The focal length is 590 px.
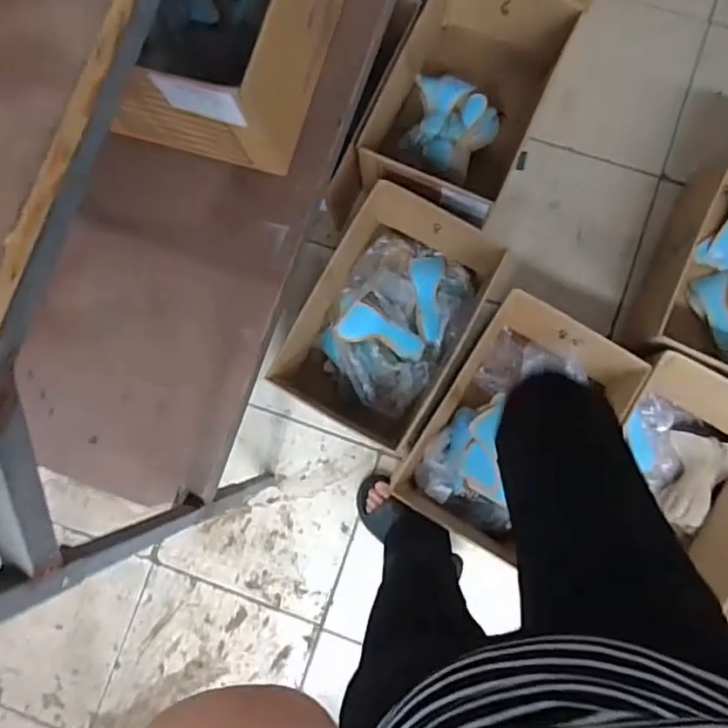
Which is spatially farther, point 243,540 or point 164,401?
point 243,540

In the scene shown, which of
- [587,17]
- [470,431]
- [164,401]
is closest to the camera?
[164,401]

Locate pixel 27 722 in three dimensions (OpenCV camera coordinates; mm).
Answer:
(-727, 774, 1295)

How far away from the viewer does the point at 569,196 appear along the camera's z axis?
1.37 meters

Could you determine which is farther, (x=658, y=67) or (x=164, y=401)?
(x=658, y=67)

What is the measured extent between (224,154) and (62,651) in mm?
1131

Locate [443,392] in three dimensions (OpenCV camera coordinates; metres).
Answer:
(0.150, 0.055, 1.115)

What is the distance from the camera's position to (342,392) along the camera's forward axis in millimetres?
1318

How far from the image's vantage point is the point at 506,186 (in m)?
1.37

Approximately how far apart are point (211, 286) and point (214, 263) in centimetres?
3.4

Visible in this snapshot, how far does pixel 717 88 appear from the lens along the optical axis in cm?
137.8

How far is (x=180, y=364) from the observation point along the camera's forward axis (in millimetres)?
895

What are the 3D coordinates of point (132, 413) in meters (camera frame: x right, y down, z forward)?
(-0.345, 0.074, 0.882)

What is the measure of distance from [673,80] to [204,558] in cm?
156.6

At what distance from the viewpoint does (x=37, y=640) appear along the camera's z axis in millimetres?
1310

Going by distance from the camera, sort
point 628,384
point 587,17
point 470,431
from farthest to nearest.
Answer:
point 587,17 > point 470,431 > point 628,384

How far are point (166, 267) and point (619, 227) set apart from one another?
1015 millimetres

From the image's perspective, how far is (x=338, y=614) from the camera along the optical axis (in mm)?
1275

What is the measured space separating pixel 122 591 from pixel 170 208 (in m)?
0.89

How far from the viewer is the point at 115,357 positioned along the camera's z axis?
34.67 inches

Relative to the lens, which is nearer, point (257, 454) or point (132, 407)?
point (132, 407)

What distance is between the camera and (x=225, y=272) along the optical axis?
89.4cm

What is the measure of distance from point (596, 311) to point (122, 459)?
3.345ft
